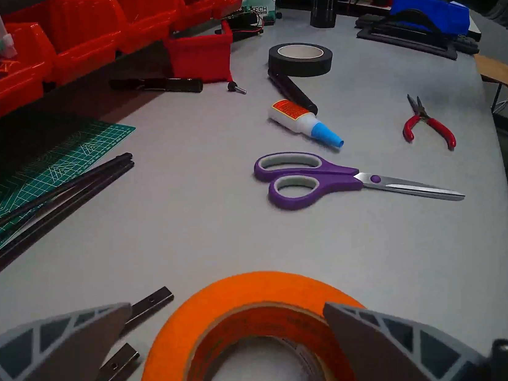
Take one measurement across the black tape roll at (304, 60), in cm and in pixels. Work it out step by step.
Actual size ≈ 10.5 cm
Edge pixels: (268, 57), (331, 61)
Apparent size = √((331 − 268)² + (61 − 57)²) = 63 px
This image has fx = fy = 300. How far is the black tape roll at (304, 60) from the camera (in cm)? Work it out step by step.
Distance from the camera = focal length × actual size ÷ apparent size = 300 × 10.5 ÷ 63 = 50.0 cm
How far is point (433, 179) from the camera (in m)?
0.292
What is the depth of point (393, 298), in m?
0.206
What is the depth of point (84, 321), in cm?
8.5
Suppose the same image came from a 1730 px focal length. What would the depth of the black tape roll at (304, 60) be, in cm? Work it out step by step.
Distance from the camera = focal length × actual size ÷ apparent size = 1730 × 10.5 ÷ 63 = 288.3 cm
